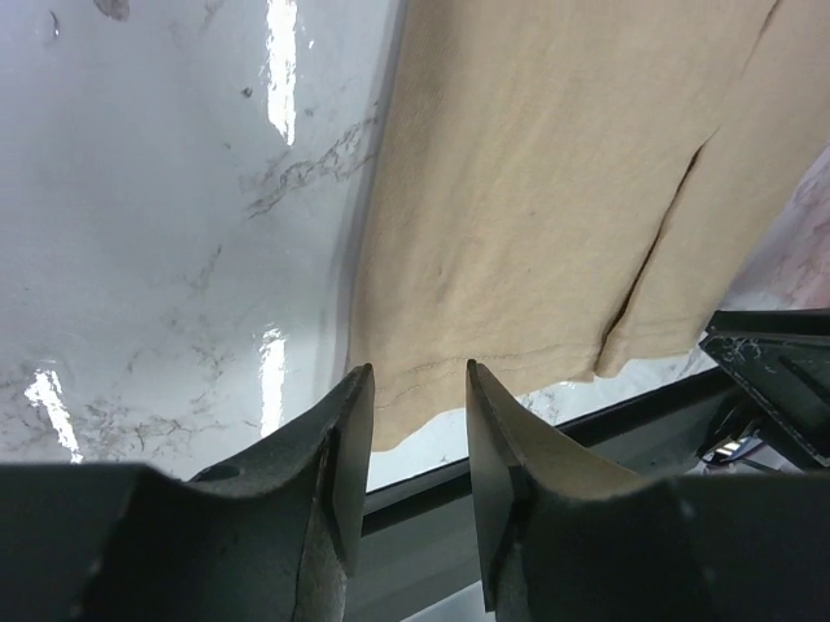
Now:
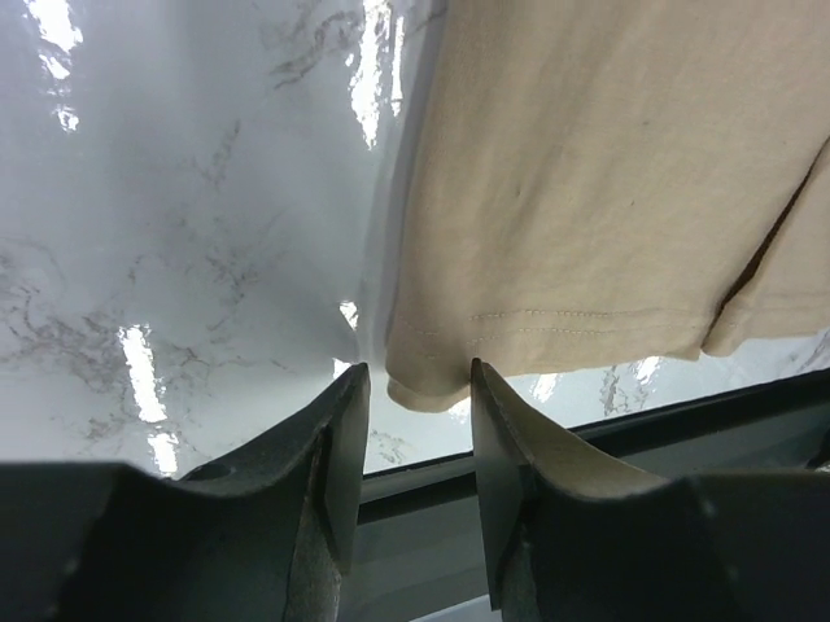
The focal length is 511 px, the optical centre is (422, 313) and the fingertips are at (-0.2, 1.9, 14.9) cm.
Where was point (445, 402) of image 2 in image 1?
[392, 441]
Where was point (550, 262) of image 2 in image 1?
[469, 320]
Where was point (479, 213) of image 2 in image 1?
[410, 291]
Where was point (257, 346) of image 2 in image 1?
[232, 411]
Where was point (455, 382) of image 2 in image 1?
[400, 424]
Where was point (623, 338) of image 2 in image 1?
[532, 372]
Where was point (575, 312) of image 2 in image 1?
[491, 357]
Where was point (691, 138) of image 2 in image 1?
[567, 220]
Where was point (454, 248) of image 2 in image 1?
[393, 320]
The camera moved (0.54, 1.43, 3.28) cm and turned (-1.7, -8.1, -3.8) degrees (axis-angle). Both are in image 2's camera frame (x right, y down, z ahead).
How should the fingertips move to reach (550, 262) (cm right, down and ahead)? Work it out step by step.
Match in image 1: (469, 320)
Lens distortion: small
With the camera's turn undone = (469, 320) rotated by (1.7, 8.1, 3.8) degrees = (543, 310)
Parallax in y = 310 - 262 = 48 px
Pixels from centre = 310 - 313 = -3 px
Depth = (focal length * move down - pixels from centre * move ahead) / parallax = (511 * 1.43 - (-3) * 3.28) / 48 = (730.73 - (-9.84)) / 48 = 740.57 / 48 = 15.4 cm
Right of the camera = (x - centre x) * depth / focal length = (550 - 422) * 15.4 / 511 = 3.9 cm
Down from the camera = (y - centre y) * depth / focal length = (262 - 313) * 15.4 / 511 = -1.5 cm
Offset = (right, down, depth) - fingertips = (3.9, -1.5, 15.4) - (-0.2, 1.9, 14.9) = (4.1, -3.4, 0.5) cm
Is that point where the fingertips would close? no
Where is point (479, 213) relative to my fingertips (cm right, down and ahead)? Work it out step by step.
Match in image 1: (410, 291)
Lens distortion: small
With the camera's turn undone = (410, 291) rotated by (1.7, 8.1, 3.8) degrees = (485, 277)
Parallax in y = 277 - 213 = 64 px
Pixels from centre = 277 - 313 = -36 px
Depth = (focal length * move down - pixels from centre * move ahead) / parallax = (511 * 1.43 - (-36) * 3.28) / 64 = (730.73 - (-118.08)) / 64 = 848.81 / 64 = 13.3 cm
Right of the camera = (x - centre x) * depth / focal length = (479 - 422) * 13.3 / 511 = 1.5 cm
Down from the camera = (y - centre y) * depth / focal length = (213 - 313) * 13.3 / 511 = -2.6 cm
Offset = (right, down, depth) - fingertips = (1.5, -2.6, 13.3) - (-0.2, 1.9, 14.9) = (1.7, -4.5, -1.6) cm
Is that point where the fingertips would close? no
